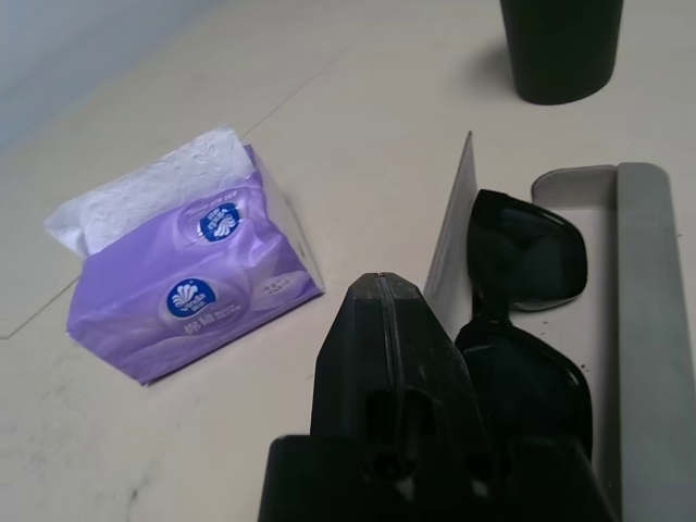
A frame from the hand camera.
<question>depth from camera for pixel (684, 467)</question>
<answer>11.7 cm.</answer>
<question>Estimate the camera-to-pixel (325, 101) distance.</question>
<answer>40.4 cm.</answer>
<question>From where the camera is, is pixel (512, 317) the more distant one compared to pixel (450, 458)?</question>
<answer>Yes.</answer>
